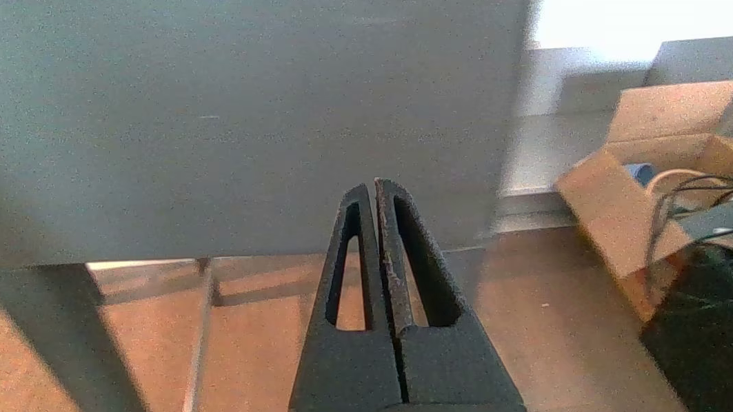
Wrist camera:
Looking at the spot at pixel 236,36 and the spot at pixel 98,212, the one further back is the spot at pixel 98,212.
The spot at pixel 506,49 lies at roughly 224 mm from the camera.
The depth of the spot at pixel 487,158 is 266 mm.
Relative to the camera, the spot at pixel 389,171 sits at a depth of 263 mm.
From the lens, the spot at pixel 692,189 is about 890 mm away.
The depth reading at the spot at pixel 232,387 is 798 mm.
